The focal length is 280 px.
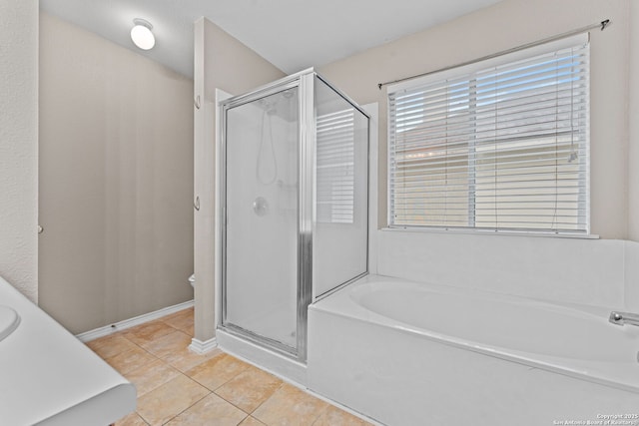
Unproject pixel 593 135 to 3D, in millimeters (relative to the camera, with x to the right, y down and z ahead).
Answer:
(1621, -460, 1632)

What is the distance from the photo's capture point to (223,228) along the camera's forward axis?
6.94 feet

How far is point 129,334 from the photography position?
2.25 meters

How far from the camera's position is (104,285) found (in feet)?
7.36

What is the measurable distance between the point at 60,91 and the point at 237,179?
55.0 inches

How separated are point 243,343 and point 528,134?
7.82ft

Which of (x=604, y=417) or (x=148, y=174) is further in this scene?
(x=148, y=174)

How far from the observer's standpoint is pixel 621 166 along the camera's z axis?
5.15 feet

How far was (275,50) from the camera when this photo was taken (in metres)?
2.45

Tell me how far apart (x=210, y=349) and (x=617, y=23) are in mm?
3292

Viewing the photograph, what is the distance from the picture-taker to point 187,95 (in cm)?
277

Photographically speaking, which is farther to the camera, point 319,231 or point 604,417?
point 319,231

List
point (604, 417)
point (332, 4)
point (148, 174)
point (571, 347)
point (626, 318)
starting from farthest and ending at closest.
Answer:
point (148, 174) > point (332, 4) > point (571, 347) > point (626, 318) > point (604, 417)

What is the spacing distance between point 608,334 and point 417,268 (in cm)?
105

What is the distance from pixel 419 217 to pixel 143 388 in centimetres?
215

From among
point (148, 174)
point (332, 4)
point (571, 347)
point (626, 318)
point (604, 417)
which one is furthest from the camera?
point (148, 174)

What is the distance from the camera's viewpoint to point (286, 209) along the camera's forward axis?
1.83 m

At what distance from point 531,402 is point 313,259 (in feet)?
3.77

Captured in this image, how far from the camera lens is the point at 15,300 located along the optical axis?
1.93 feet

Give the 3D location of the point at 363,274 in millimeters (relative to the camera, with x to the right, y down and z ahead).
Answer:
(373, 520, 2318)

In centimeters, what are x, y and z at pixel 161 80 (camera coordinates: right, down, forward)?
(-147, -124, 257)

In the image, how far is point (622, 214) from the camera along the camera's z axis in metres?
1.58
